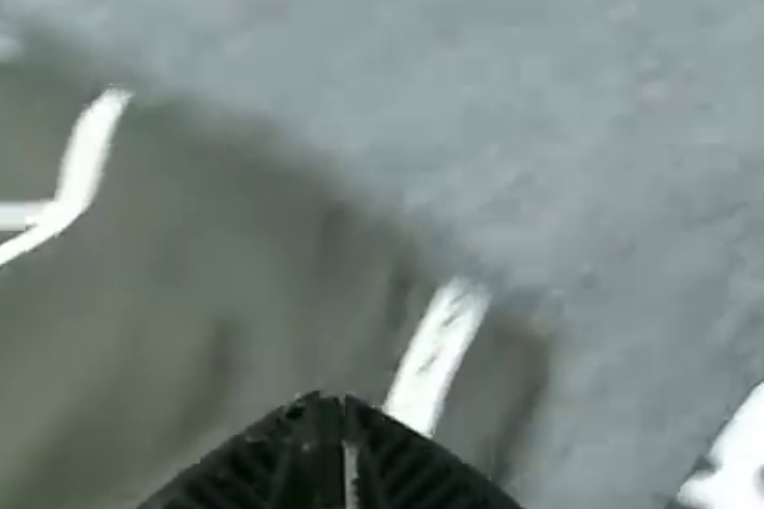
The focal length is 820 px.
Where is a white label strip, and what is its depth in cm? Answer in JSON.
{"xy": [432, 359], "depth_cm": 19.5}
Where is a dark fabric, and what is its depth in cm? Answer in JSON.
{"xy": [97, 355], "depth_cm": 19.0}
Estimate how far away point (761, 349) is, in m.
0.20
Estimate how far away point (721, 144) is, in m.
0.19
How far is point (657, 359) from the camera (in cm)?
19.7
